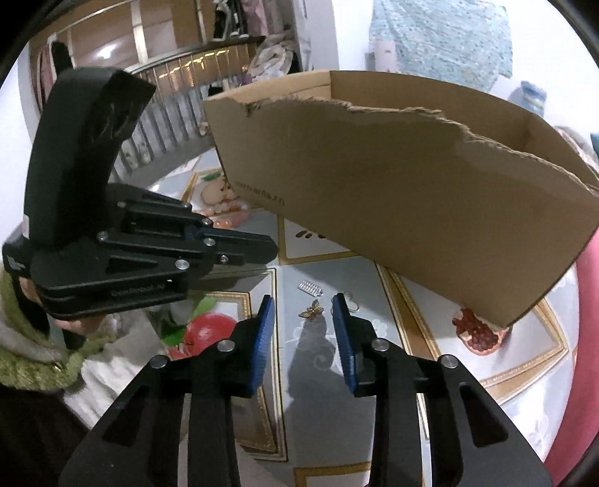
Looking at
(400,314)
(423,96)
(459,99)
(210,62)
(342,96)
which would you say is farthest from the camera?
(210,62)

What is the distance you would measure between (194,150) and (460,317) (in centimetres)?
216.3

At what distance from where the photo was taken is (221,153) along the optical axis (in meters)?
0.206

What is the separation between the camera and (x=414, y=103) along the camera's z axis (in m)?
0.231

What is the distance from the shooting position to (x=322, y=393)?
10.5 centimetres

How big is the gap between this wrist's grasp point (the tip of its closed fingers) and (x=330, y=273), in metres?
0.039

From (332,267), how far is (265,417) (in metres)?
0.110

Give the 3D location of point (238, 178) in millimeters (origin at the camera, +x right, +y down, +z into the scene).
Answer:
(-68, -67, 217)

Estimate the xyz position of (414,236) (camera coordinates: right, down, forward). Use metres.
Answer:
(0.061, -0.005, 0.121)

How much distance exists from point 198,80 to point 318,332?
2.755m

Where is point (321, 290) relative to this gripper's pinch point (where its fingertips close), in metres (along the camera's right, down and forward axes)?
(0.009, -0.007, 0.022)

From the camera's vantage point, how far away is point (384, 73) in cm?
22.9

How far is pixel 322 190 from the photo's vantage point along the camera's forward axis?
149 mm

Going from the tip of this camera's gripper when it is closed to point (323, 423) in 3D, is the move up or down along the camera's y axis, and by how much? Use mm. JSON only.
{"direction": "down", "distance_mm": 56}

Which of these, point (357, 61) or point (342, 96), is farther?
point (357, 61)

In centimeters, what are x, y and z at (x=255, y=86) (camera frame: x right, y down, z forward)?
(-5.4, -17.1, 20.0)

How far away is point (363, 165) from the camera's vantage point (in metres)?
0.113

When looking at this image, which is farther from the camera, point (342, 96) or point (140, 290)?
point (342, 96)

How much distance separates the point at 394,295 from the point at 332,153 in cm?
9.7

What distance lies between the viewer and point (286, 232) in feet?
0.637

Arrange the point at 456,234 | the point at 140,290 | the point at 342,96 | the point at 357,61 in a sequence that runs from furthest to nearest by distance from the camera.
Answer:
the point at 357,61, the point at 342,96, the point at 456,234, the point at 140,290

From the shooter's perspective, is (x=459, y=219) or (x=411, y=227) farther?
(x=411, y=227)

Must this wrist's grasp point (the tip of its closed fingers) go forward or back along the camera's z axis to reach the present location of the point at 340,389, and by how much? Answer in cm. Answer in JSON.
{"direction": "back", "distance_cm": 2.3}

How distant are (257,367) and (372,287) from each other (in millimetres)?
101

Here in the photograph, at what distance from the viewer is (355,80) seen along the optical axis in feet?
0.855

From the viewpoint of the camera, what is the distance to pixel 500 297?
0.318 feet

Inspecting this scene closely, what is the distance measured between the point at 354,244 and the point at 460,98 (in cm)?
23.1
